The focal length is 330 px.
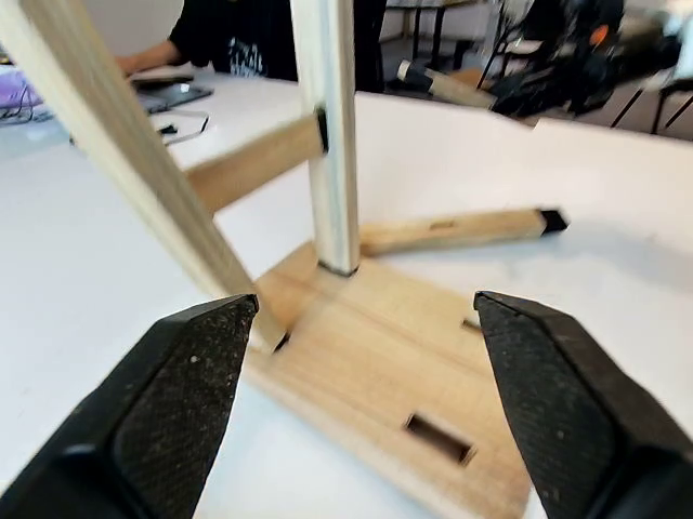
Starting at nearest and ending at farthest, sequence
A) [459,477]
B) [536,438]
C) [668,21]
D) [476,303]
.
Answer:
[536,438]
[476,303]
[459,477]
[668,21]

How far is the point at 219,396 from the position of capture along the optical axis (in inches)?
3.02

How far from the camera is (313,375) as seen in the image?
0.21 m

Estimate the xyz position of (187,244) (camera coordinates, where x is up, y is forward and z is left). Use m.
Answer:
(0.016, 0.150, 0.076)

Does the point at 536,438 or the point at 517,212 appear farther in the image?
the point at 517,212

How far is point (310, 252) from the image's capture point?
29.5 centimetres

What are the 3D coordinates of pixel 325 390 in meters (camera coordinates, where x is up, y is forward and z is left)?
(-0.067, 0.199, 0.017)

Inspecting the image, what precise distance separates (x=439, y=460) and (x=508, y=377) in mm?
114

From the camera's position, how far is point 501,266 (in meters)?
0.30

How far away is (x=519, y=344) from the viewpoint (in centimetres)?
7.3

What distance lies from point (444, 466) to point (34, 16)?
0.761ft

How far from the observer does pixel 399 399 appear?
0.19 meters

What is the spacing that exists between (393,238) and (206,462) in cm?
26.0

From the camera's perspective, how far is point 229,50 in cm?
87.4

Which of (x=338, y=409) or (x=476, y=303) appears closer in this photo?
(x=476, y=303)

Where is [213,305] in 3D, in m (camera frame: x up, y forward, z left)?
(-0.006, 0.084, 0.036)

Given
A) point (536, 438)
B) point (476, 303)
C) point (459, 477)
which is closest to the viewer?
point (536, 438)

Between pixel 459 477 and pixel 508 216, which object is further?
pixel 508 216

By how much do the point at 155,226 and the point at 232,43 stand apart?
96.6 cm

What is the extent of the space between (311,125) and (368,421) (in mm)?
181

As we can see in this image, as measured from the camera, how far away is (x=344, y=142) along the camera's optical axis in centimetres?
21.6

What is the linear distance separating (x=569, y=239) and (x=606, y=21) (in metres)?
0.17

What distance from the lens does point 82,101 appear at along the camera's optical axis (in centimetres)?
10.5
